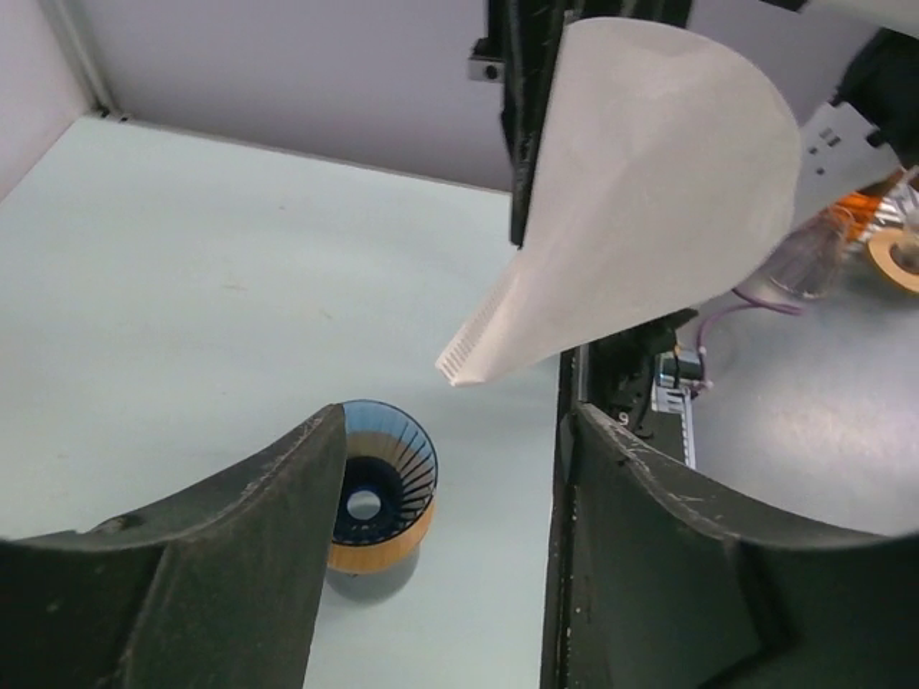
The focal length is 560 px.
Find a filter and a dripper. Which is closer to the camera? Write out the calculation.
Filter: at (654, 200), depth ≈ 14.5 cm
Dripper: at (378, 485), depth ≈ 41.4 cm
Depths: 14.5 < 41.4
Closer: filter
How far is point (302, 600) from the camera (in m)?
0.108
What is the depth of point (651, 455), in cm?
10.6
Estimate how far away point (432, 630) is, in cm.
48.1
